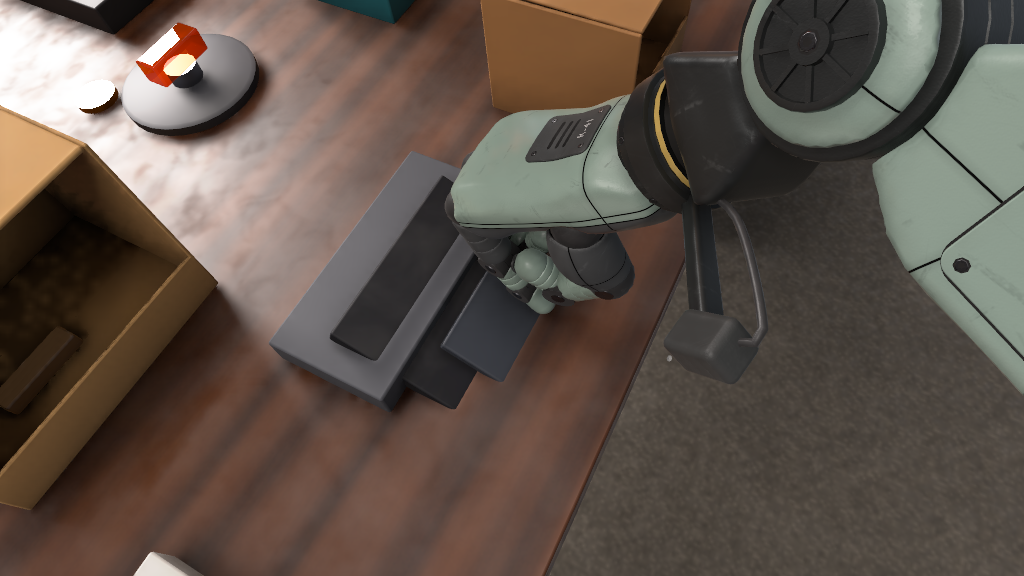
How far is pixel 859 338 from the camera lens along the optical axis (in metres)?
1.214

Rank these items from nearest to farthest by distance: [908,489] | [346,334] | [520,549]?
[520,549], [346,334], [908,489]

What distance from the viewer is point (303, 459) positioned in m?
0.393

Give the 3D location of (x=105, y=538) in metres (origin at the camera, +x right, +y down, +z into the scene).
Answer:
(-0.245, 0.151, 0.377)

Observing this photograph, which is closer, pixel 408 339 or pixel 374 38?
pixel 408 339

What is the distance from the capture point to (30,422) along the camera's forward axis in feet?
1.358

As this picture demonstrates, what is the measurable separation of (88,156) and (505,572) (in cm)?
32.5

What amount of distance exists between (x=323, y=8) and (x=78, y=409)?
0.420 m

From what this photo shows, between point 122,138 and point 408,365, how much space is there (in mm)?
352

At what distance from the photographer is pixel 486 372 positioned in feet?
1.342

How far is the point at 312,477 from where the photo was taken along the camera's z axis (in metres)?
0.388

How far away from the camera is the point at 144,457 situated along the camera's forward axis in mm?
400

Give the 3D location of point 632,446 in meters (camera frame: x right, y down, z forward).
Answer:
(0.219, 0.288, 1.140)

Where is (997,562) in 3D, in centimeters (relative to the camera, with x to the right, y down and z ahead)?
(78.5, 44.4, 101.3)

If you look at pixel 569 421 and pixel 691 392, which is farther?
pixel 691 392

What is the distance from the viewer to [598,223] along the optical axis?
0.295 meters

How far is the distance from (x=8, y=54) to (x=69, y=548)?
0.497m

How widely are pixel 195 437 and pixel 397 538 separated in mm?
151

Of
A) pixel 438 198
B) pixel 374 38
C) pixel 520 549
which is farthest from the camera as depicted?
pixel 374 38

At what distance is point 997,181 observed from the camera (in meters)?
0.162

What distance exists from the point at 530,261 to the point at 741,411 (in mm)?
918

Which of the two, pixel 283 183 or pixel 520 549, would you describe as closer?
pixel 520 549

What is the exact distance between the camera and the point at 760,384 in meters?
1.182
